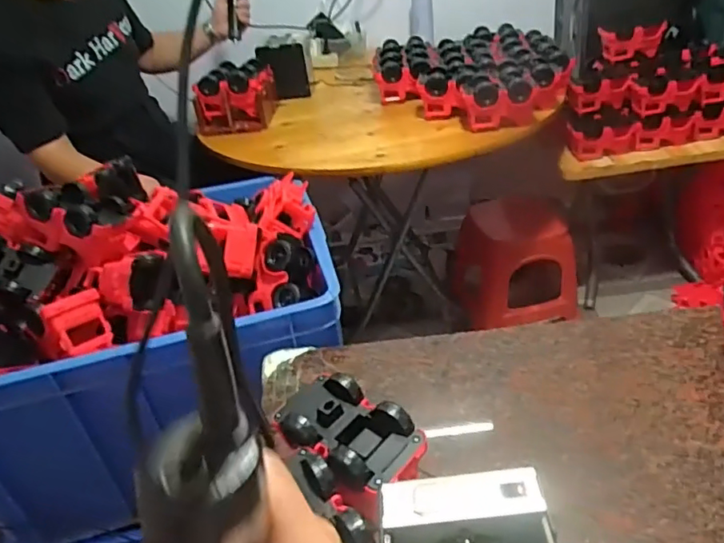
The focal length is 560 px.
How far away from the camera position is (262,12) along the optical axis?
2000 mm

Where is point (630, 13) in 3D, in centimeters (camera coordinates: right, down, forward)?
(78.6, -75.8, 156.8)

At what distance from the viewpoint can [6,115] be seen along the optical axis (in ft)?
4.077

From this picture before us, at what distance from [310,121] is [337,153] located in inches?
9.60

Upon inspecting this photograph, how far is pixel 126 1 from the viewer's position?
1417mm

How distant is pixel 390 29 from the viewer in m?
1.815

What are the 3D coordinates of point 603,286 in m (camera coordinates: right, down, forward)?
(0.909, 0.057, 2.052)

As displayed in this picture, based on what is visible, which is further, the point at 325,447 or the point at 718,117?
the point at 718,117

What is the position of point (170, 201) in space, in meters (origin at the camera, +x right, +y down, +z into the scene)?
(-0.326, -0.120, 0.971)

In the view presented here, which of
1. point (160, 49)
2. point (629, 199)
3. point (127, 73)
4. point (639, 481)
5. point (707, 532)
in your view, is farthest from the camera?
point (629, 199)

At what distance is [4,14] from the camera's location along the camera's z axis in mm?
1157

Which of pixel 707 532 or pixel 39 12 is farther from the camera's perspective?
pixel 39 12

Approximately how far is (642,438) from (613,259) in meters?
1.578

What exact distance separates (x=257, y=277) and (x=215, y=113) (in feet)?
2.177

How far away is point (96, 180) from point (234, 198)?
0.242m

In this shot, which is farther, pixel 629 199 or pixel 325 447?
pixel 629 199

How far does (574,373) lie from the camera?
27.65 inches

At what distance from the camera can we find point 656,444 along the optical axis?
60.1 centimetres

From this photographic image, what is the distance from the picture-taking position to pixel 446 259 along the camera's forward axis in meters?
2.096

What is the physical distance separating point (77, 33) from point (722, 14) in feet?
5.809

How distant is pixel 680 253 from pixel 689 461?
147.3cm

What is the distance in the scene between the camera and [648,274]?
6.432ft

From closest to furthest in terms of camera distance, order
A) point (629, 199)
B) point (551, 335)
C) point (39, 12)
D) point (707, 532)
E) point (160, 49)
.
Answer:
point (707, 532) → point (551, 335) → point (39, 12) → point (160, 49) → point (629, 199)
